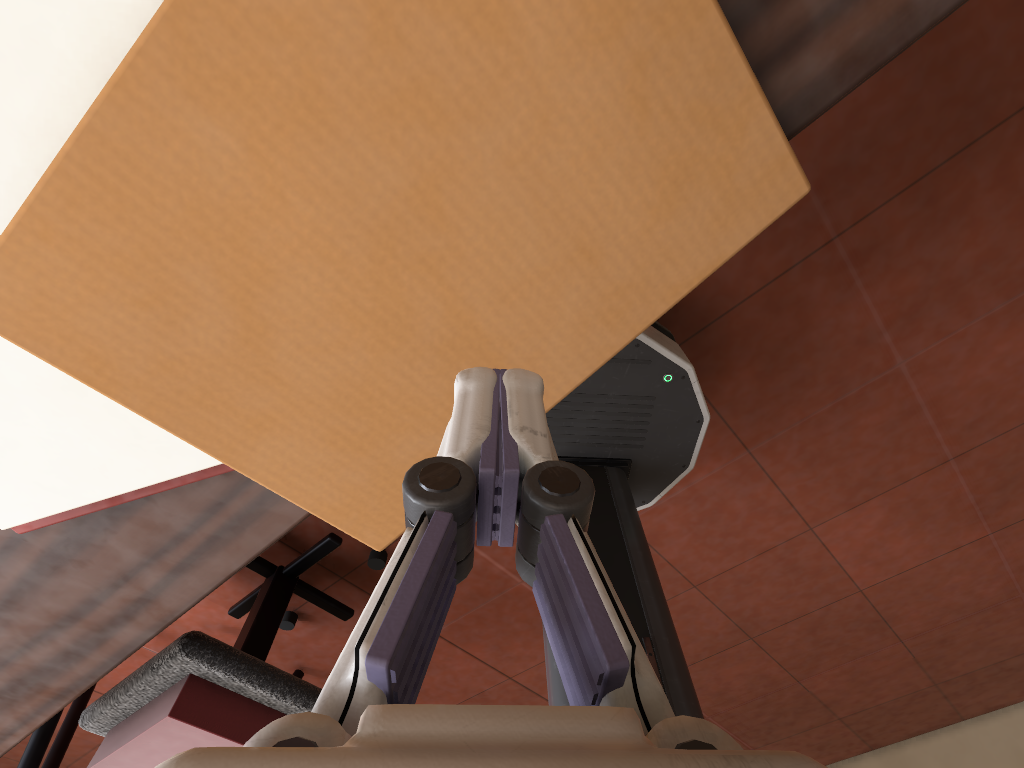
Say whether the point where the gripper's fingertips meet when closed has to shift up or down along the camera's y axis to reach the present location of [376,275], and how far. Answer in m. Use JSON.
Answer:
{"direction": "up", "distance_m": 0.086}

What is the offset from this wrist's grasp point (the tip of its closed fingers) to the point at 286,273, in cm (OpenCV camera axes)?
(-14.3, -8.5, 18.6)

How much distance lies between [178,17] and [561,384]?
12.45 inches

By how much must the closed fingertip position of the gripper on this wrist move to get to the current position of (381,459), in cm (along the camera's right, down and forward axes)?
(-10.3, 4.9, 26.7)

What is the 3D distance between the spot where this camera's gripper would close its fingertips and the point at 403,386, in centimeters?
25.1

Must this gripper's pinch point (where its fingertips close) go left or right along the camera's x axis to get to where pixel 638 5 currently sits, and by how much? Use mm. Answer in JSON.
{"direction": "right", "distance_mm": 76}

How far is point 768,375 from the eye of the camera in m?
1.340

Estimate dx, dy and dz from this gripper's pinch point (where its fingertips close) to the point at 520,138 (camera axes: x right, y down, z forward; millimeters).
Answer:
(9, -164, 169)

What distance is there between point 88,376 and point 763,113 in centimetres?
48.2

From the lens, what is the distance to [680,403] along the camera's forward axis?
42.29 inches

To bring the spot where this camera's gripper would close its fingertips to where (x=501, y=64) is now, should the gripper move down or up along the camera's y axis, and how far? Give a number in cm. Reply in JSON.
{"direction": "up", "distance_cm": 19.7}

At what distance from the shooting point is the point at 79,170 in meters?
0.279

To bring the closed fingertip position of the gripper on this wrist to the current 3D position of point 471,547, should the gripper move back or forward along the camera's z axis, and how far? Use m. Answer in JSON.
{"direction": "back", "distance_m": 0.030}

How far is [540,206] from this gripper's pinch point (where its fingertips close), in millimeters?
231

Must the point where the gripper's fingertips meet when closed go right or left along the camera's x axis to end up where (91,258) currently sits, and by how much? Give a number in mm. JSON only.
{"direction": "left", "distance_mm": 253}

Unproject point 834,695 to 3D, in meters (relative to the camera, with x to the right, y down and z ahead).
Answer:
(1.464, 1.414, 2.237)

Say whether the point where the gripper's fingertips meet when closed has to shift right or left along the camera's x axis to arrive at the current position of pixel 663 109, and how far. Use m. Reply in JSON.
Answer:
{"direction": "right", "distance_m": 0.099}

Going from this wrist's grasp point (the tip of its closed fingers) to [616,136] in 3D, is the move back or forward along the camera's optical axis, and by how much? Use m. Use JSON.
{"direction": "forward", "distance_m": 0.176}

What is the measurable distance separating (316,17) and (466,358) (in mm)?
218

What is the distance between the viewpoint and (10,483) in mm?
446
